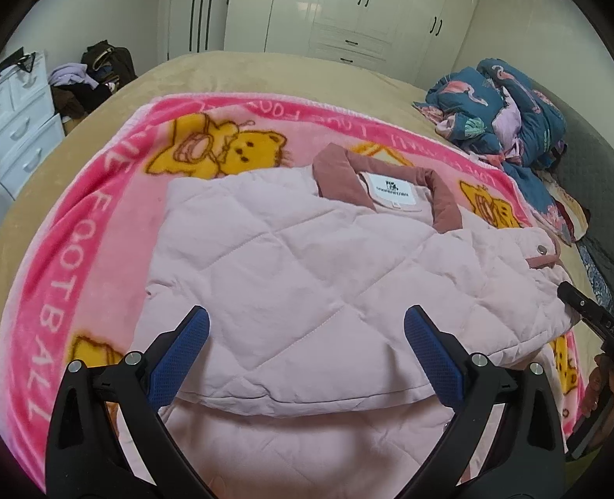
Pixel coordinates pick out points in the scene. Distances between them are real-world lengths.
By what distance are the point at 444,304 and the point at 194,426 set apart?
210 mm

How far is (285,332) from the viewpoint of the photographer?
14.0 centimetres

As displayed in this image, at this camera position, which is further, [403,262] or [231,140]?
[231,140]

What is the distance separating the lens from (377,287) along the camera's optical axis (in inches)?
6.50

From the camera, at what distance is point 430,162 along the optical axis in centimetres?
46.1

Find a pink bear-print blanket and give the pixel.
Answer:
(92, 229)

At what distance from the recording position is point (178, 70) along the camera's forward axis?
65.1cm

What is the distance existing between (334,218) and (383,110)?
2.280ft

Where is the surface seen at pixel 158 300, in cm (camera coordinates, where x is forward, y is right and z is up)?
(13.5, -9.8, -3.5)

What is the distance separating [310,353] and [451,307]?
4.80 inches

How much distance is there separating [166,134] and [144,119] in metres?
0.143

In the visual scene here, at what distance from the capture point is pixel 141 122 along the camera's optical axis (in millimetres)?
349

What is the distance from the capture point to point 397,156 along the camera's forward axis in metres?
0.444

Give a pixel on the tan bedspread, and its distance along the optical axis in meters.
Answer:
(267, 73), 0.708 meters

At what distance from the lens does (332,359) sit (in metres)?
0.134

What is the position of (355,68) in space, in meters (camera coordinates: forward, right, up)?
(1.113, 0.291, 1.079)

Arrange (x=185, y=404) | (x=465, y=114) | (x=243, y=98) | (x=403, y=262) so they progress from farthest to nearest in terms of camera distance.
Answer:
(x=465, y=114) > (x=243, y=98) > (x=403, y=262) > (x=185, y=404)

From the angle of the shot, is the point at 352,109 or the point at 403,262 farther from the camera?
the point at 352,109

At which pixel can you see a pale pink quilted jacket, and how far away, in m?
(306, 248), 0.174 m

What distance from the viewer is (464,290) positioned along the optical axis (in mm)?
179
